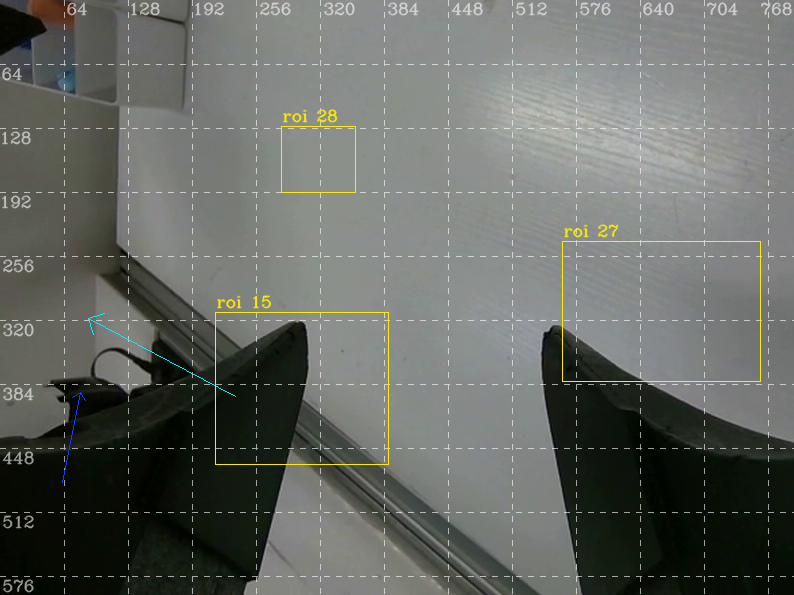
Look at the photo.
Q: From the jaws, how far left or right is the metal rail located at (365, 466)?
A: Left by 66 mm.
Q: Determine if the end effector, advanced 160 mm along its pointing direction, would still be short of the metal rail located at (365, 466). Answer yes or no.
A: No.
